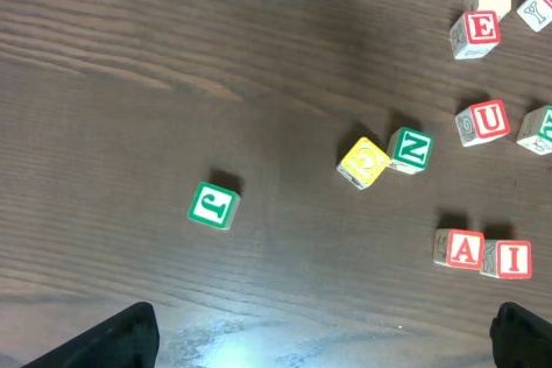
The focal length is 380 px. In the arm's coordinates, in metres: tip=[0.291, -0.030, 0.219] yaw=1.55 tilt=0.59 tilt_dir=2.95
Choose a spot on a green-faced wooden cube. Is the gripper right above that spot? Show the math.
Green-faced wooden cube: at (217, 200)
Where the gripper would land: (290, 264)
Error right in the picture: about -0.058 m
Error up in the picture: about 0.050 m
Picture right, in the arm's axes = (cos(yaw), sin(yaw)) = (cos(1.55), sin(1.55)) = (0.021, 1.000)
Picture up, in the arm's axes = (-sin(yaw), cos(yaw)) = (-1.000, 0.021)
Move = error right * picture right + error up * picture up = -0.058 * (0.021, 1.000) + 0.050 * (-1.000, 0.021) = (-0.051, -0.057) m
New position = tip + move = (0.291, -0.030) + (-0.051, -0.057) = (0.240, -0.087) m
Length of the move = sqrt((-0.051)^2 + (-0.057)^2) = 0.076 m
Lined up (within 0.02 m)? 0.076 >= 0.02, so no
